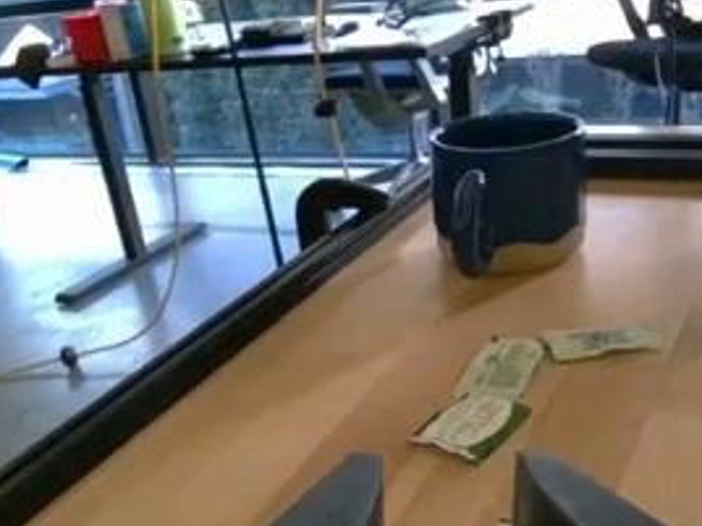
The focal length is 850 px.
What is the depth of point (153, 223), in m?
3.637
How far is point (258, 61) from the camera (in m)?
2.086
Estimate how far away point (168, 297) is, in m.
3.038
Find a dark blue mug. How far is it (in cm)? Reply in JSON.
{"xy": [514, 192], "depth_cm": 54.2}
